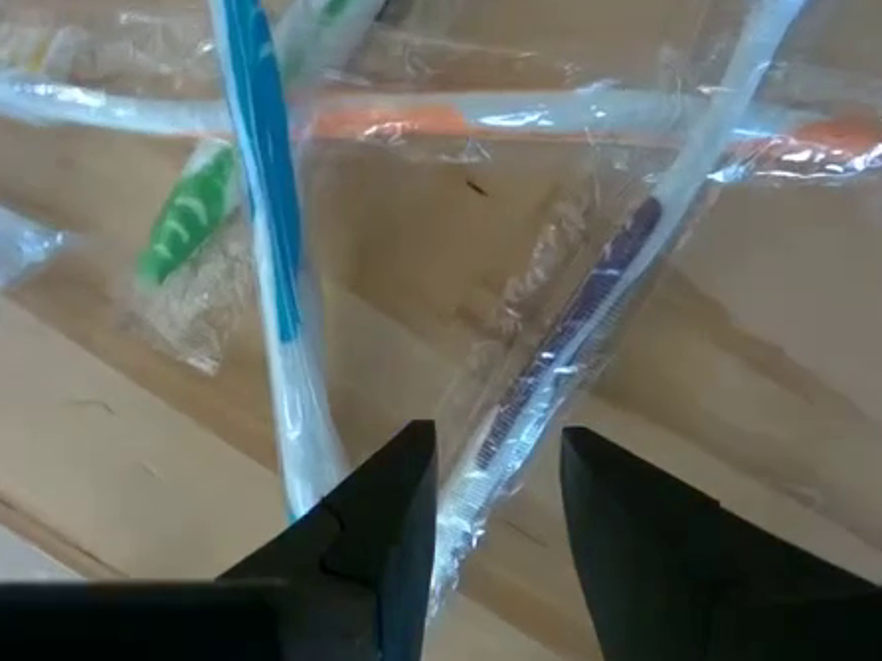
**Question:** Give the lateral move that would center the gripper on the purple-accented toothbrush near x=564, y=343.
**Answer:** 1.6 centimeters to the right

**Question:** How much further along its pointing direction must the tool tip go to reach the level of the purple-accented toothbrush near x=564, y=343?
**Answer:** 2.9 centimeters

